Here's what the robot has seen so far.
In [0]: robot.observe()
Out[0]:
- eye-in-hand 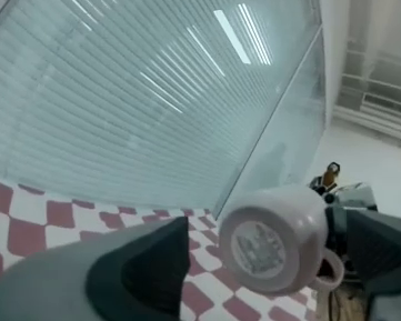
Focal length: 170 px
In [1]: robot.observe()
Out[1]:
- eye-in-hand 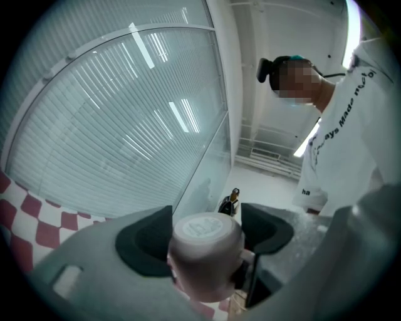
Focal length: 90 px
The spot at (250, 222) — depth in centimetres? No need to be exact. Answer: 7 cm
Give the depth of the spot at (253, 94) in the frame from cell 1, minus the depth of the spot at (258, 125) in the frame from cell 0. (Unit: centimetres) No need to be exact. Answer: 109 cm
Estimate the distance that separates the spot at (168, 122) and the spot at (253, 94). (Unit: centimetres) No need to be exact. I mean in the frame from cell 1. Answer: 265 cm
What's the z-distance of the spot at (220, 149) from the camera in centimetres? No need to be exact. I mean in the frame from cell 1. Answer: 173 cm
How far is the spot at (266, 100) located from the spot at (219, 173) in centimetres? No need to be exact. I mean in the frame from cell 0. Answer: 52 cm
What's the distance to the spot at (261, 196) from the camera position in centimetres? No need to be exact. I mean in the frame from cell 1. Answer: 300 cm
